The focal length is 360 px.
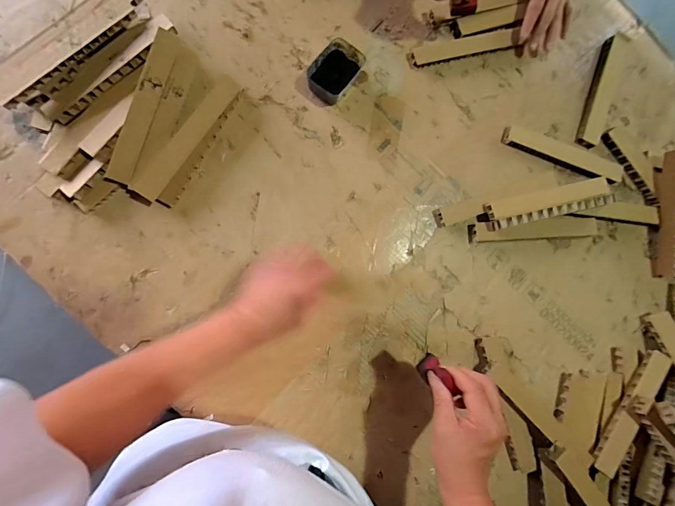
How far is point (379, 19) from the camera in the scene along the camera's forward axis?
1.897ft

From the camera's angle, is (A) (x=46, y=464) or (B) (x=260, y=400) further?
(B) (x=260, y=400)

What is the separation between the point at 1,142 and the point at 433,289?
2.125 feet

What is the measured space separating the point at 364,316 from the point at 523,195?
12.28 inches

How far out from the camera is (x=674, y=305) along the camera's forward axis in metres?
0.61

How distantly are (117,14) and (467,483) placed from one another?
0.70 metres

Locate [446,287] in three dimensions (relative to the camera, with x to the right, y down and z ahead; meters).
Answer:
(0.166, 0.052, 0.562)

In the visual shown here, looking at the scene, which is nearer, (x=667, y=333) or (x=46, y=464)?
(x=46, y=464)

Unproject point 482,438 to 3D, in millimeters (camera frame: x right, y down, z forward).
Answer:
(152, 194, 387)

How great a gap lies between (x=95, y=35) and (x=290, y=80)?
25.7 cm

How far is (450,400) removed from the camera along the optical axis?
0.42 m

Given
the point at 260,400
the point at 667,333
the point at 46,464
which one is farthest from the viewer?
the point at 667,333

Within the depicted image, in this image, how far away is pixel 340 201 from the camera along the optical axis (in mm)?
551

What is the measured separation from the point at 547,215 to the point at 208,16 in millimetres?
586

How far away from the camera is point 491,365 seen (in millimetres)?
536

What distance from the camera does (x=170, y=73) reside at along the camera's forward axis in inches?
18.70

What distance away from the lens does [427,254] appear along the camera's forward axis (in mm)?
559

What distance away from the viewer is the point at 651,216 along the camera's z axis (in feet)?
1.99

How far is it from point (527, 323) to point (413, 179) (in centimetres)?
29.0

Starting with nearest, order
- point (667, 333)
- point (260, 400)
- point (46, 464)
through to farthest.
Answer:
1. point (46, 464)
2. point (260, 400)
3. point (667, 333)

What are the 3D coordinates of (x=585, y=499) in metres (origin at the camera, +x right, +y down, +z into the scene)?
(0.346, 0.344, 0.517)

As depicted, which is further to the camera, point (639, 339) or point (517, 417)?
point (639, 339)

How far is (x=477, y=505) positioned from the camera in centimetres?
37.8
